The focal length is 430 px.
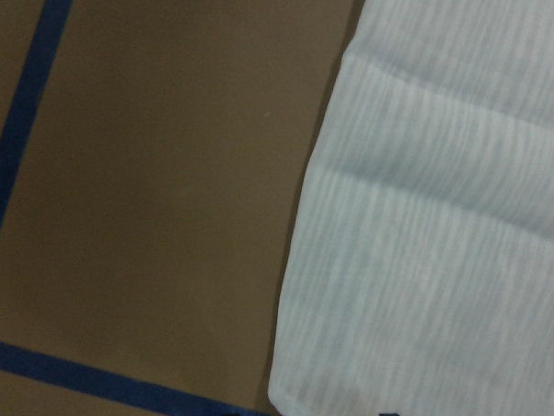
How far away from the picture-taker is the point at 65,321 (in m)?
0.16

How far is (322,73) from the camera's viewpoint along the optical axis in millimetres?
163

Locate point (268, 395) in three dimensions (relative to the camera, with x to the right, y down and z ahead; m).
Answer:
(-0.003, 0.069, 0.158)

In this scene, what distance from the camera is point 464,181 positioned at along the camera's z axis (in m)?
0.17

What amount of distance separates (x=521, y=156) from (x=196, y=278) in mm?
133

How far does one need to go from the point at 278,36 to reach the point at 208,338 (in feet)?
0.38

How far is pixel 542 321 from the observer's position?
0.543 ft

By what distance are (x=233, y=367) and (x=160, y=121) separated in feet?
0.31

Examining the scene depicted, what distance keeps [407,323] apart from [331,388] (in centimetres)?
3.7

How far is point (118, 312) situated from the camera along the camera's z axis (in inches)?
6.19

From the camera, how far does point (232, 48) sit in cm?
16.1

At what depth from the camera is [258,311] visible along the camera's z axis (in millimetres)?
160

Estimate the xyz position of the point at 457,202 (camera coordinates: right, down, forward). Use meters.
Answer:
(0.070, -0.002, 0.165)

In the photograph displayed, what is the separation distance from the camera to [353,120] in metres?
0.16

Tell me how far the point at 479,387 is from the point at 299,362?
0.07 m

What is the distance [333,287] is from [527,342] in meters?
0.08

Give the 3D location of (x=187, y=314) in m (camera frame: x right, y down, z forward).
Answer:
(-0.033, 0.039, 0.158)

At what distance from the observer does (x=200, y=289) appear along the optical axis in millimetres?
159
